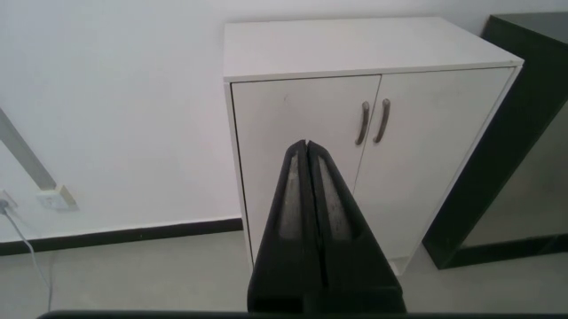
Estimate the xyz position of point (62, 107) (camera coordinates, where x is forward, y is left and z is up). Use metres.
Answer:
(0.738, 0.564, 0.143)

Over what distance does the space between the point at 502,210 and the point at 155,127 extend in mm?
1030

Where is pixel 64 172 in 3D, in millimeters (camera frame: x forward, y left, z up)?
(872, 661, -27)

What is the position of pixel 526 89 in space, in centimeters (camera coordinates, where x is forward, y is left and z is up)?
(65.4, -55.5, 16.7)

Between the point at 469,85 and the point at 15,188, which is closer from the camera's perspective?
the point at 469,85

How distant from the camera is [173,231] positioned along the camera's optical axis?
1.117 metres

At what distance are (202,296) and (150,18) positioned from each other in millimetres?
859

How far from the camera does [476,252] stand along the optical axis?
3.433 feet

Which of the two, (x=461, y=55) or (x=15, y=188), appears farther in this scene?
(x=15, y=188)

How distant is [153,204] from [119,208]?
4.61 inches

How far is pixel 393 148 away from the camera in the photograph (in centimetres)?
60.4

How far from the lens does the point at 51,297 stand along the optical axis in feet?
3.253

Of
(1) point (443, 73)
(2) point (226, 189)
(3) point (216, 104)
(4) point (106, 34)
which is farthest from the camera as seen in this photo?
(2) point (226, 189)

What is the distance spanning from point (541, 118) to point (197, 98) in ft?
2.657

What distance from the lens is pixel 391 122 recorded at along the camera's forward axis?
1.826ft

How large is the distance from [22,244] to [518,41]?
1659mm

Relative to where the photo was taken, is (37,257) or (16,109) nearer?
(16,109)

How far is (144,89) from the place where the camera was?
73.6 centimetres

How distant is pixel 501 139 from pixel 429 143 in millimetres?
273

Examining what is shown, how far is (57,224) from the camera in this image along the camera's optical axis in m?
1.022

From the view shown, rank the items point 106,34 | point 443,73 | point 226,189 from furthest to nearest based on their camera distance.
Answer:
1. point 226,189
2. point 106,34
3. point 443,73

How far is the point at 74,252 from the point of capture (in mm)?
1095

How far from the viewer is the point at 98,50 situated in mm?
661
